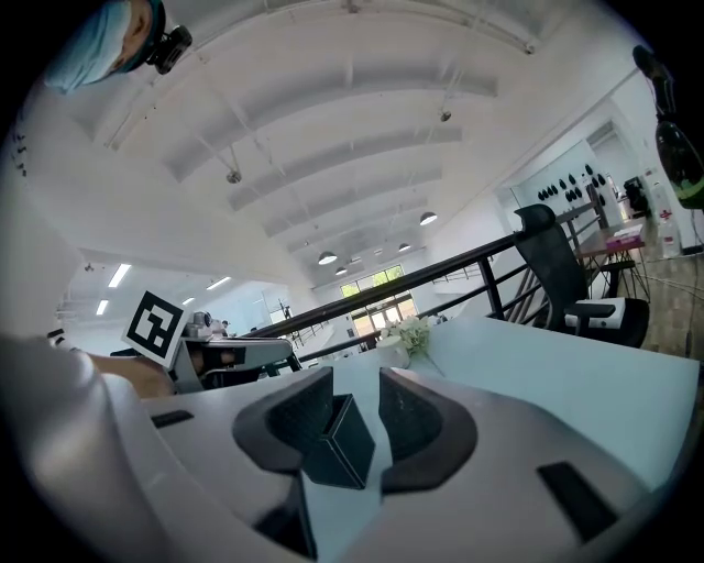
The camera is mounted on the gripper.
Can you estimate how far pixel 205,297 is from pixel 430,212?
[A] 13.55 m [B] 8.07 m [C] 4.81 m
B
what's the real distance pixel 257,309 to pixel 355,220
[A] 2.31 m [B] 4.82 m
B
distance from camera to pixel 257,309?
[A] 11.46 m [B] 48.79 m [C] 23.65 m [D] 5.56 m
D
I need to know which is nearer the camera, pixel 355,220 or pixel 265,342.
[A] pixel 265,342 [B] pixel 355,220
A
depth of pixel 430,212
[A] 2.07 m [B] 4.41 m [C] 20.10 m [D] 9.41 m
B
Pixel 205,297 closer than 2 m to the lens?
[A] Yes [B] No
B
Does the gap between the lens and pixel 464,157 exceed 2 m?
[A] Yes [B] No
A
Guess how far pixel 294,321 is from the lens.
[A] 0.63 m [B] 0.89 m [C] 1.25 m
B
